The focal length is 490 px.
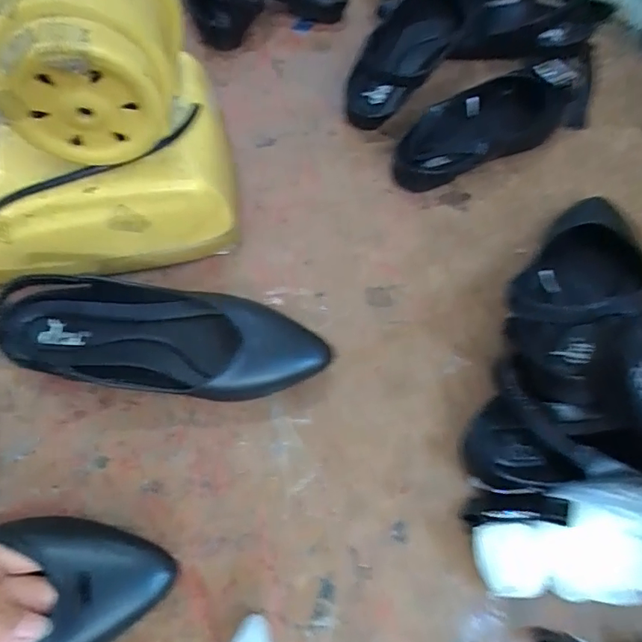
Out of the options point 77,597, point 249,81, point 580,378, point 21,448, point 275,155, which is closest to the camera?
point 77,597

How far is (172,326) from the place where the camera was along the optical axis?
0.381 metres

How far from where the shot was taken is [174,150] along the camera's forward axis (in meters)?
0.367

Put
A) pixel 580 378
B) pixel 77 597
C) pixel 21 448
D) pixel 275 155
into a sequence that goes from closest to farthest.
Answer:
pixel 77 597, pixel 580 378, pixel 21 448, pixel 275 155

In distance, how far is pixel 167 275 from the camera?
415 millimetres

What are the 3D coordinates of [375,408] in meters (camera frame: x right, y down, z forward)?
(0.041, 0.066, 0.373)

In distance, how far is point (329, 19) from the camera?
1.848 feet

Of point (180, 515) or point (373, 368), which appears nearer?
point (180, 515)

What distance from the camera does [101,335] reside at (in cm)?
37.4

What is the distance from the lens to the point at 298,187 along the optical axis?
0.464 meters

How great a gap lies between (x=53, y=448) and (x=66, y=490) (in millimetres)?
32

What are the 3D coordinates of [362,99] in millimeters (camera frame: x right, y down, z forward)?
(43, -229, 495)

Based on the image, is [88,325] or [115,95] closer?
[115,95]

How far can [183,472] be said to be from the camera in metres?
0.345

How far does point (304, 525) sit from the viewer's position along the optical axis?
0.335 metres

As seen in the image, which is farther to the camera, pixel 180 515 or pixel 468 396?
pixel 468 396

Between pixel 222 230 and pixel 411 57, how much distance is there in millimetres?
300

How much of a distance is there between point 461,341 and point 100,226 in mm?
295

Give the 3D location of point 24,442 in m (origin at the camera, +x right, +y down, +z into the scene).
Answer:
(-0.208, 0.085, 0.349)

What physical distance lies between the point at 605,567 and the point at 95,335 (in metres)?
0.380

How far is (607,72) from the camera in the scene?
1.754 ft

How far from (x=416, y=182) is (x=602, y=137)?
8.60 inches

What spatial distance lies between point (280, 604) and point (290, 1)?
606 millimetres
